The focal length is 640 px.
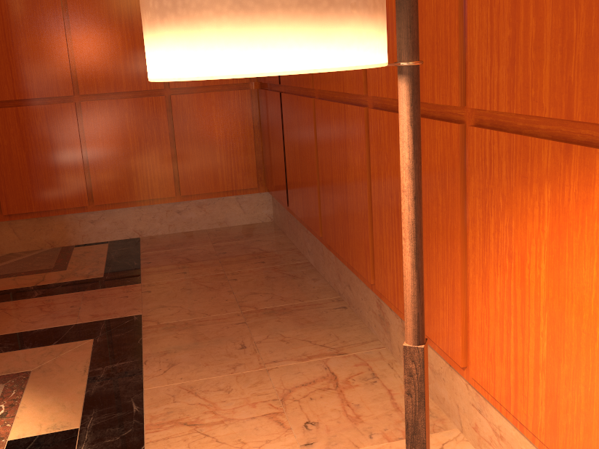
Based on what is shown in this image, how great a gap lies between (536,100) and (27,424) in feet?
6.81

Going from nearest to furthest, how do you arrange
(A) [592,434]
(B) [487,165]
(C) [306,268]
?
(A) [592,434]
(B) [487,165]
(C) [306,268]

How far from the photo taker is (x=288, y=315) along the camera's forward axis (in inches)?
128

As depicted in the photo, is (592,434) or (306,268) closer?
(592,434)

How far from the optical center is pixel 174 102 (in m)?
4.67

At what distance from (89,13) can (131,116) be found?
757mm

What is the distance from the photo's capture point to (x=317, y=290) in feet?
11.6

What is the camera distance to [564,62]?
1337mm

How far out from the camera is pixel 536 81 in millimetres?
1438

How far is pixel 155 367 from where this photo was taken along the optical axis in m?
2.78

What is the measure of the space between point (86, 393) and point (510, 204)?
6.05ft

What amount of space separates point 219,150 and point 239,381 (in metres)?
2.54

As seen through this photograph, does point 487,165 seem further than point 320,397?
No

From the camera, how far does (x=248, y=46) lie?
2.16 feet

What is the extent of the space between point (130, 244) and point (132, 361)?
77.7 inches

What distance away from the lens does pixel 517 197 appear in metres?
1.58

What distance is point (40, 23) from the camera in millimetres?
4328

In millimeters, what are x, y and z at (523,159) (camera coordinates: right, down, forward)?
(533, -155, 1530)

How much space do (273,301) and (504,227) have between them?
1.95 m

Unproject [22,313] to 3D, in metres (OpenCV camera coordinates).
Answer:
(-1.50, 0.48, 3.49)

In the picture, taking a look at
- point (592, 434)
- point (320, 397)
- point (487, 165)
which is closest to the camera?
point (592, 434)

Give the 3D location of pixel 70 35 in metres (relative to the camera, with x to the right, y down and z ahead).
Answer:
(-1.59, -1.31, 4.41)

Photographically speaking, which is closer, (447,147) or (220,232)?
(447,147)
